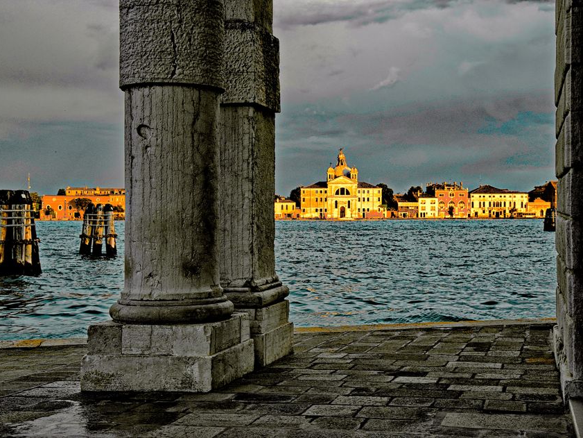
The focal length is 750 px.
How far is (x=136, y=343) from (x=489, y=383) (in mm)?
2320

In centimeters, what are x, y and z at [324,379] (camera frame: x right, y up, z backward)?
(23, -111, -518)

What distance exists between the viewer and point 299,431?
3735mm

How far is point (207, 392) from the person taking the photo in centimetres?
476

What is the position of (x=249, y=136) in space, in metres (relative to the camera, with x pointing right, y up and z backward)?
(-0.33, 0.66, -5.97)

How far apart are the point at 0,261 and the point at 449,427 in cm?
2605

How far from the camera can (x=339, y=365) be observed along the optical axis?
576cm

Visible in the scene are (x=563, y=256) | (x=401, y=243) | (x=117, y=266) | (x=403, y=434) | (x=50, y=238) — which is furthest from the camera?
(x=50, y=238)

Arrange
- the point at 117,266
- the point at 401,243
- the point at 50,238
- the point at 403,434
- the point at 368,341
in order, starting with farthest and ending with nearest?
the point at 50,238 > the point at 401,243 > the point at 117,266 > the point at 368,341 > the point at 403,434

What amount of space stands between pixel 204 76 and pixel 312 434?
2.54 metres

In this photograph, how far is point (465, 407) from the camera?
4188mm

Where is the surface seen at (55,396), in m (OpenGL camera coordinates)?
(-1.49, -1.12, -4.78)

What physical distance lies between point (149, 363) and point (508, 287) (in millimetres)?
21033

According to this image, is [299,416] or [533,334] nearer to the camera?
[299,416]

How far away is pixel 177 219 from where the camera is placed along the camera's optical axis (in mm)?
5005

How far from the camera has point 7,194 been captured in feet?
85.6

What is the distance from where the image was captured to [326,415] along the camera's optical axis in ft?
13.3

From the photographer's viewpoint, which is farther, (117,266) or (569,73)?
(117,266)

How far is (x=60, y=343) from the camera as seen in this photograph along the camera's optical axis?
24.5 ft

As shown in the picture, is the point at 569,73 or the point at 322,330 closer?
the point at 569,73

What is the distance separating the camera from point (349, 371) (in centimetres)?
546

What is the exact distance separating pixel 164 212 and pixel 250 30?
71.5 inches

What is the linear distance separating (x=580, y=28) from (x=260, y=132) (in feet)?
9.34
